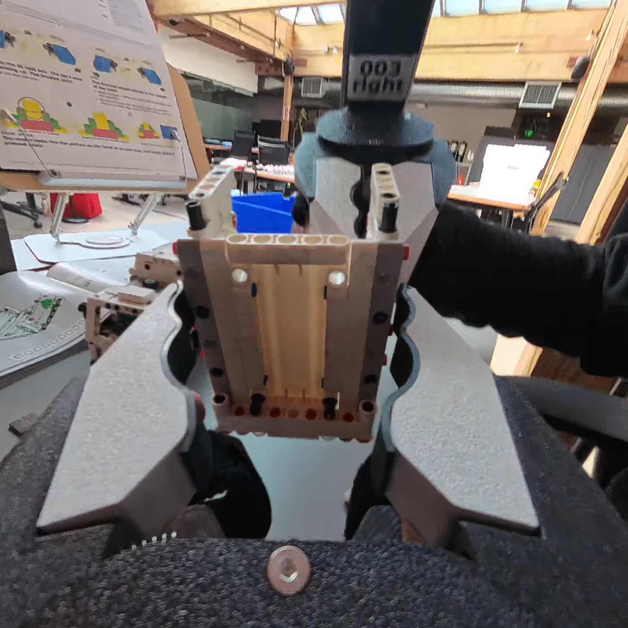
Relative to the camera, the stand at column 59, row 210 sits at a depth of 0.54 metres.
Seen from the camera, the white Lego panel assembly at column 287, row 340 lies at a depth of 0.13 metres.
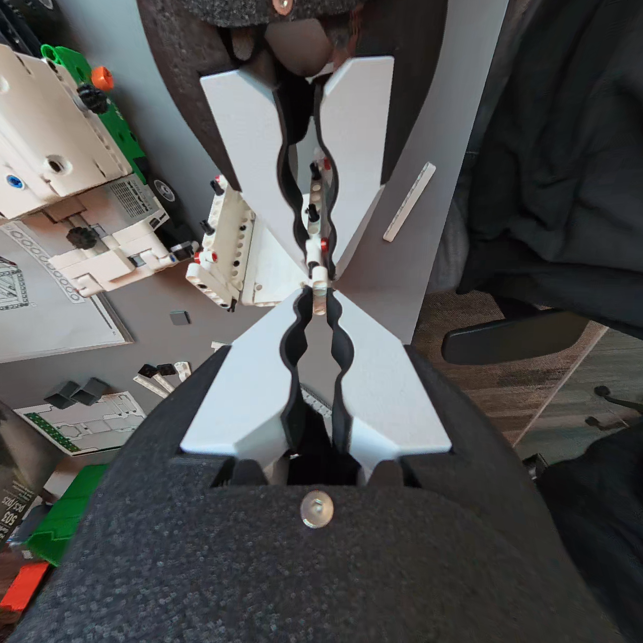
Relative to the camera, the instruction booklet at column 52, row 306 sits at a depth of 0.26 metres.
Seen from the camera, the sub-assembly at column 226, row 250 lies at a depth of 0.17 metres.
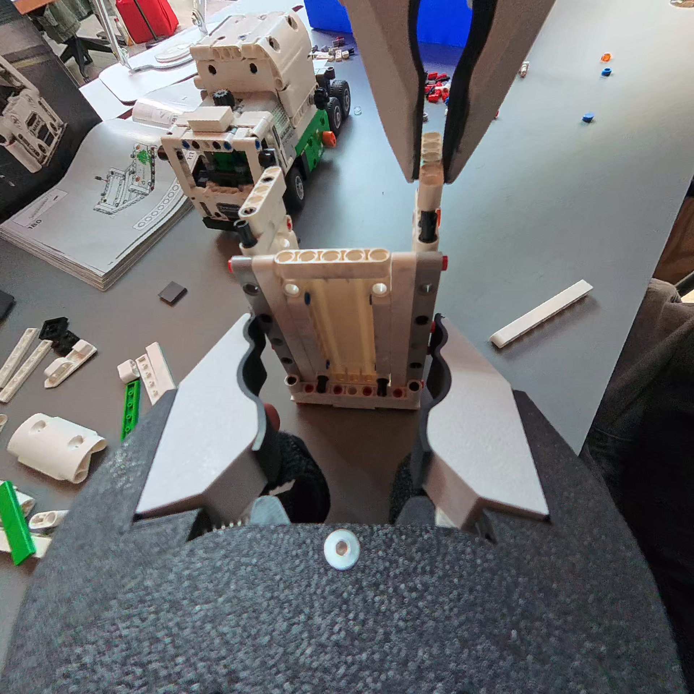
Relative to the camera, the white holed beam at column 430, row 157 sits at a depth of 0.10 metres.
Seen from the camera, the open instruction booklet at column 94, row 210 lies at a depth of 0.29 metres.
